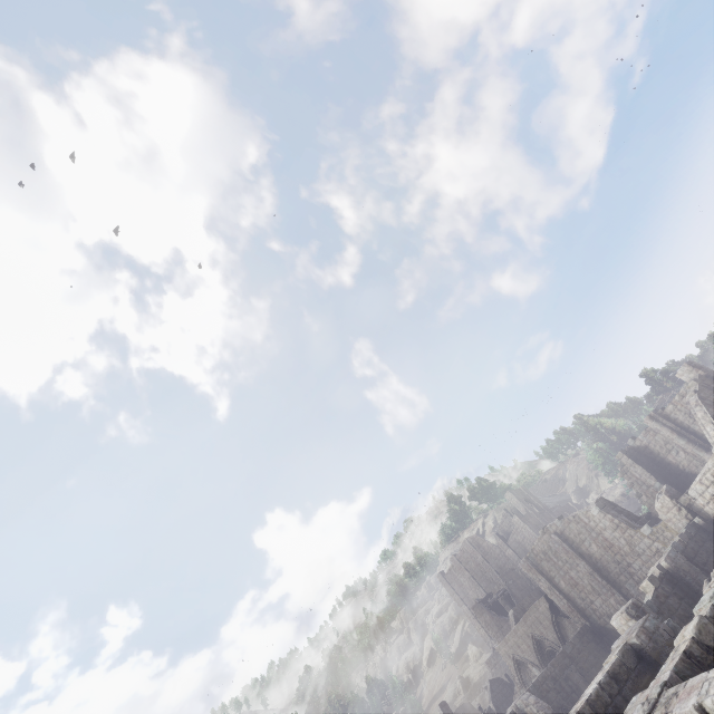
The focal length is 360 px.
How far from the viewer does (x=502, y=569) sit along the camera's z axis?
57188 mm

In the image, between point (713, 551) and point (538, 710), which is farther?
point (538, 710)

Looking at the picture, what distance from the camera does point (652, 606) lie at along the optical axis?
17.1 m

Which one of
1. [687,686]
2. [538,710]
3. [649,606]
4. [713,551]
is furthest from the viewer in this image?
[538,710]

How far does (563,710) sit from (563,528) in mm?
11709

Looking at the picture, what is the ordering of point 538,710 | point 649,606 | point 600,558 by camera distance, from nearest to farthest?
point 649,606, point 538,710, point 600,558

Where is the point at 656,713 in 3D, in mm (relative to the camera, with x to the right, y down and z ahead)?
(5388, 6412, 6422)

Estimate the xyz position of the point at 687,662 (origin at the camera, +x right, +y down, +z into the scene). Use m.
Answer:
(6.88, 6.34, 7.42)

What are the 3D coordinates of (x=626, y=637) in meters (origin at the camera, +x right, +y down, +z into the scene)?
(8.63, 8.99, 11.44)

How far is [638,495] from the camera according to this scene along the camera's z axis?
32875 millimetres

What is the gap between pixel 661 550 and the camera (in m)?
24.0

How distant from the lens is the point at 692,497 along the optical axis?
21.9 m

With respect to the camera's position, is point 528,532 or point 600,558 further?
point 528,532

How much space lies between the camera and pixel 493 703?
39.1 meters

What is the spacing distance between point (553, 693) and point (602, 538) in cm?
1126

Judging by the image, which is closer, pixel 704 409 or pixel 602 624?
pixel 704 409

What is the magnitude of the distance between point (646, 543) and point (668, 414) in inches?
447

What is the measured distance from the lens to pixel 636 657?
1080 cm

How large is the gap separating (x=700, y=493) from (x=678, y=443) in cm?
984

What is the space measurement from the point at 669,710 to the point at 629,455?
1288 inches

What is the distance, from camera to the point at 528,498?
207 feet

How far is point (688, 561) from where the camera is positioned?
19016 millimetres

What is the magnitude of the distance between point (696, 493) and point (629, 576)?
8812 millimetres
